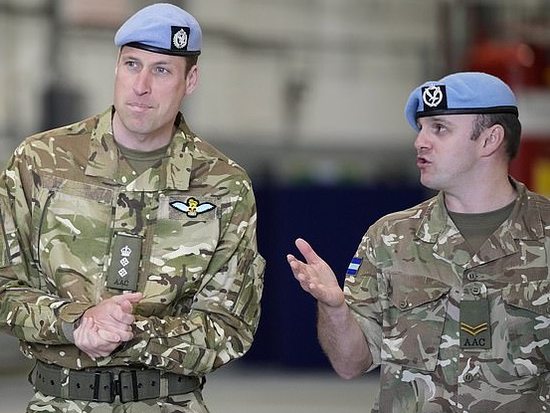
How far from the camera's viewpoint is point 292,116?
22.2 metres

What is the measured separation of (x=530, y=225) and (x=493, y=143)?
25cm

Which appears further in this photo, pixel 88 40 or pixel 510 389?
pixel 88 40

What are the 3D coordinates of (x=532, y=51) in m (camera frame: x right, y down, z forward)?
(1.77, -1.07, 18.10)

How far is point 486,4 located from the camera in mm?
21597

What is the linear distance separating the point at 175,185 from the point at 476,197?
2.74 feet

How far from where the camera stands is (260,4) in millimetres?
21687

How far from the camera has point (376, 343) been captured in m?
6.80

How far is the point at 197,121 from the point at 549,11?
309 cm

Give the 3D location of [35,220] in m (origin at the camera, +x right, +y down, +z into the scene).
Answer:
(-0.58, 0.03, 6.34)

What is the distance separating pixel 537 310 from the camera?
6571mm

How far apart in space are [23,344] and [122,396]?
32 cm

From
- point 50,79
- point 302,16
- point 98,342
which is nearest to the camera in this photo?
point 98,342

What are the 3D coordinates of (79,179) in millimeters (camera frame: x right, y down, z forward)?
(-480, -66, 6437)

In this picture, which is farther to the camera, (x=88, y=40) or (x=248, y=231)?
(x=88, y=40)

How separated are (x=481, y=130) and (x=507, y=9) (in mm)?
15321

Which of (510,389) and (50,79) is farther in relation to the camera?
(50,79)

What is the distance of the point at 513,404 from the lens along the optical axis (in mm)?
6481

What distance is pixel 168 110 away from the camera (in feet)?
21.1

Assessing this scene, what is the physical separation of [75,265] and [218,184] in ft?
1.52

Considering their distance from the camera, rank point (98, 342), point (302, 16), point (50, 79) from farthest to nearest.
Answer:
point (302, 16) > point (50, 79) > point (98, 342)

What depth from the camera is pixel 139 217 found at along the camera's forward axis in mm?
6449

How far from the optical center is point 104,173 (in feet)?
21.2
